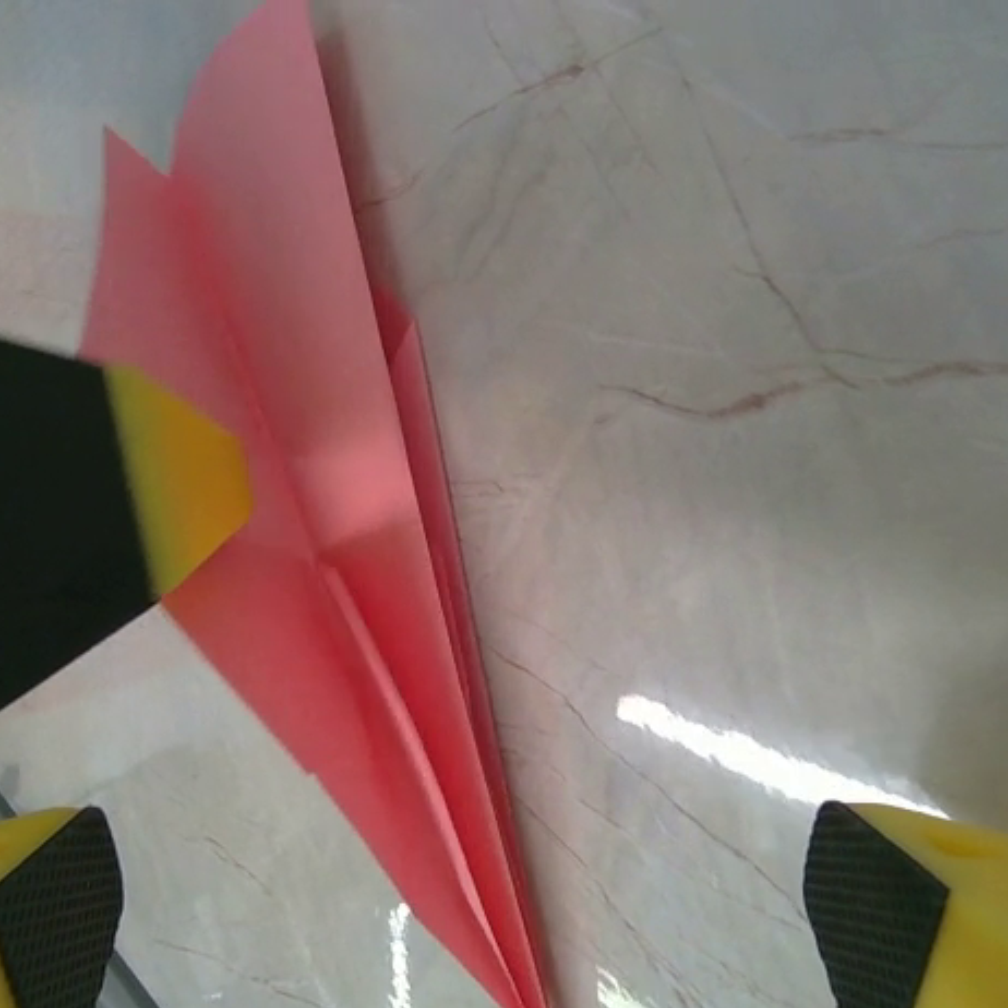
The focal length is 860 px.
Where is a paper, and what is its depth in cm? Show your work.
Position in the image: (330, 612)
Endpoints: (178, 129), (450, 949)
Span in the image = sqrt((450 - 178)^2 + (949 - 129)^2) = 864 px
Actual span: about 18.3 cm
Distance = focal length * actual span / span in the image = 860 * 18.3 / 864 = 18.2 cm
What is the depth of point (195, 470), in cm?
13.7
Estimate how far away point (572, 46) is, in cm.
12.0
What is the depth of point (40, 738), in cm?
36.7
